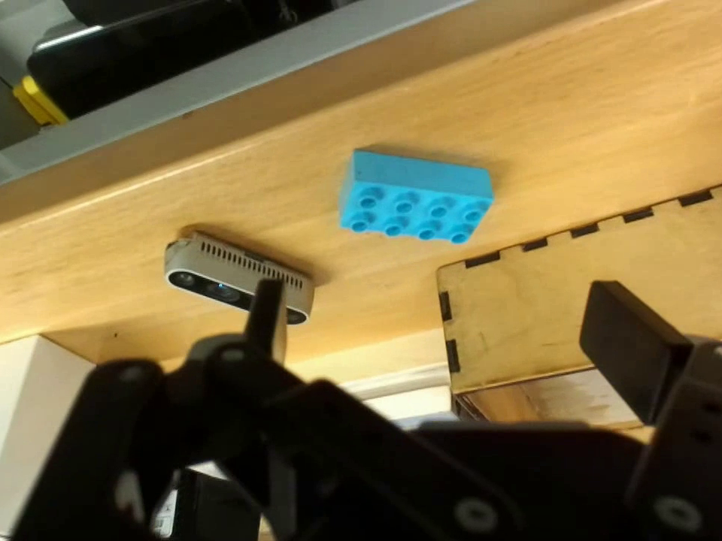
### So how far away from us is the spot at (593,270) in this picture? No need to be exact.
280 millimetres

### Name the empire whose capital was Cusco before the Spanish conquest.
Cusco was the capital of the Inca Empire.

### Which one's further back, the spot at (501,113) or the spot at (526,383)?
The spot at (526,383)

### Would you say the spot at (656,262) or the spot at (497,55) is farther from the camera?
The spot at (656,262)

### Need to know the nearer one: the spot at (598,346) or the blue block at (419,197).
The spot at (598,346)

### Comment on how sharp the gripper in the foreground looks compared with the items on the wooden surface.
The gripper in the foreground looks blurrier than the items on the wooden surface.

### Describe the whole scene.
A black gripper is seen from above a light wooden surface. On the wood are a bright blue toy brick, a silver device with dark round lenses on its front, and a thin wooden panel with notched edges. Dark items and a bit of yellow are visible beyond a grey edge in the top left corner.

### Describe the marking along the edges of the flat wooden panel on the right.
Dark, evenly spaced rectangular notches

